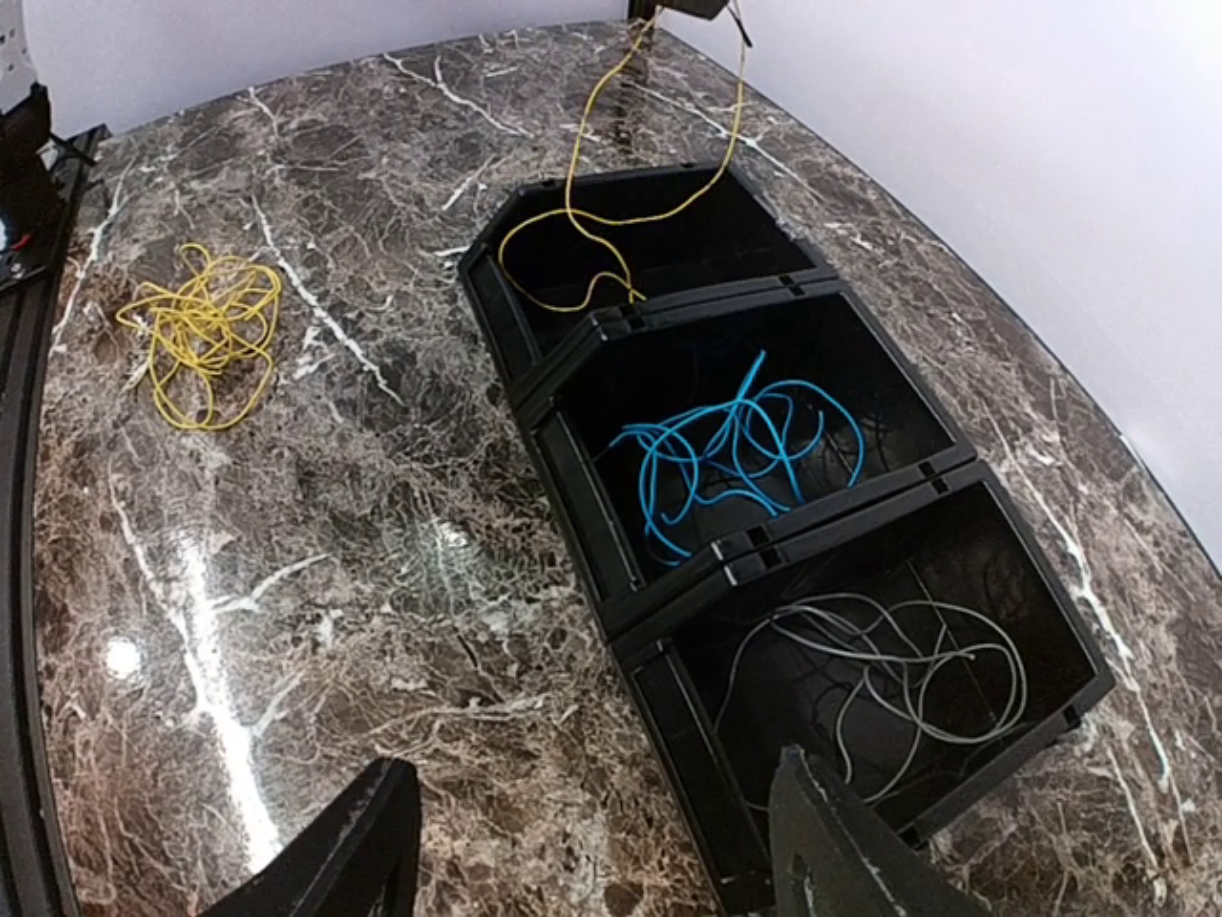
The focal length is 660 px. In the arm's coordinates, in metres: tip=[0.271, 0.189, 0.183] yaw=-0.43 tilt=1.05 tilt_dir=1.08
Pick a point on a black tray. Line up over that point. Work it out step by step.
Black tray: pixel (652, 367)
Where the gripper would land: (553, 831)
Gap right in the picture ≈ 0.040 m
Gap up in the picture ≈ 0.200 m
Picture right, in the arm's axes = (cos(yaw), sin(yaw)) = (cos(-0.43), sin(-0.43)) = (0.909, -0.417)
Picture up, in the arm's axes = (-sin(yaw), cos(yaw)) = (0.417, 0.909)
Move = gap right × picture right + gap up × picture up = 0.040 × (0.909, -0.417) + 0.200 × (0.417, 0.909) = (0.120, 0.165) m
Target = tip + move = (0.271, 0.189) + (0.120, 0.165) = (0.391, 0.354) m
Distance to move = √(0.120² + 0.165²) = 0.204 m
Lined up already (within 0.02 m)? 0.204 ≥ 0.02, so no
